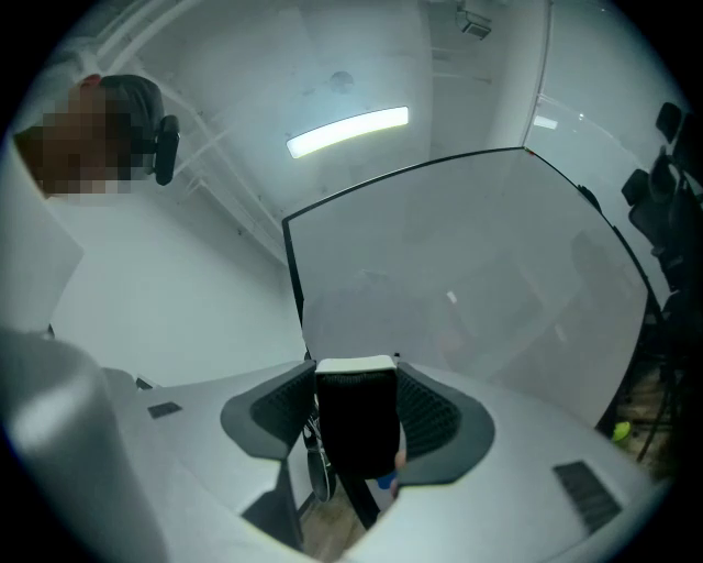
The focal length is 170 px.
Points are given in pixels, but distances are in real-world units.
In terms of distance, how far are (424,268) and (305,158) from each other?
93.25 inches

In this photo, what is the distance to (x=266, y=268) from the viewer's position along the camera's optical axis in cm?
278.0

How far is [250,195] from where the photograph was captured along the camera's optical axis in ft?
5.809

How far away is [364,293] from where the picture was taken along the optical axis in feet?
1.064

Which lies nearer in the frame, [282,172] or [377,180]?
[377,180]

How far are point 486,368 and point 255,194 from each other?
2.765m

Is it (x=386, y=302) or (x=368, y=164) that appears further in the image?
(x=368, y=164)

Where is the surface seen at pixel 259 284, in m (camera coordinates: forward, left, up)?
(2.397, 1.466, -0.043)

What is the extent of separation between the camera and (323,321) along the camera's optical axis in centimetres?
31.1

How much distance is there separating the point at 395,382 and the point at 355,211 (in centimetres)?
43.2

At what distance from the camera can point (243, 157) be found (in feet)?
5.041

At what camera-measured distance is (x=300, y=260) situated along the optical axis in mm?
403

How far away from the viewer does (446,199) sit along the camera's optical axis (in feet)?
1.294

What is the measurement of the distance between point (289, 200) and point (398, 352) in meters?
2.648

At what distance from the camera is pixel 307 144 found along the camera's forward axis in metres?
1.192

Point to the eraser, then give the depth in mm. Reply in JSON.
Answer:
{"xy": [357, 423], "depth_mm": 85}

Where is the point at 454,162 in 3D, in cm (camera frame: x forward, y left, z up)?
(46.9, -36.4, 43.2)

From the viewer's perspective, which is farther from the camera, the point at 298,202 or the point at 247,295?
the point at 298,202
